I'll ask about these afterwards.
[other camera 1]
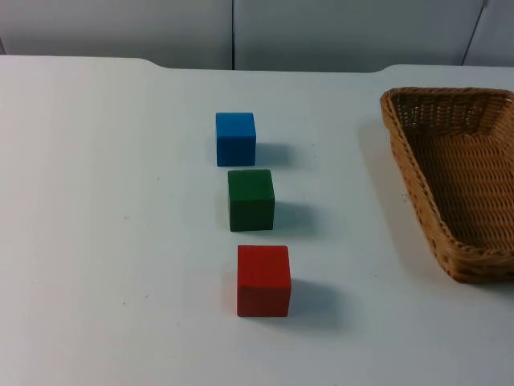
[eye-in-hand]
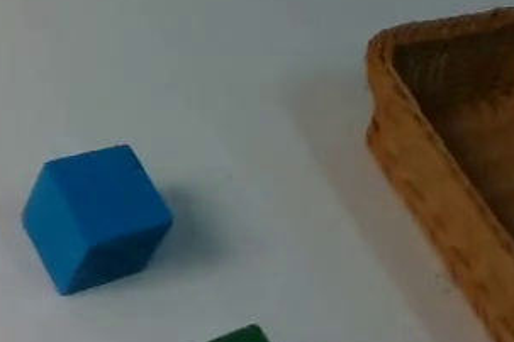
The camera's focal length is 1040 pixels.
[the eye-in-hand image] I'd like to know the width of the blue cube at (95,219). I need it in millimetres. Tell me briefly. Around 69 mm across.
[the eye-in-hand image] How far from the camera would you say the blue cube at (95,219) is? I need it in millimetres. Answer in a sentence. It's about 499 mm away.
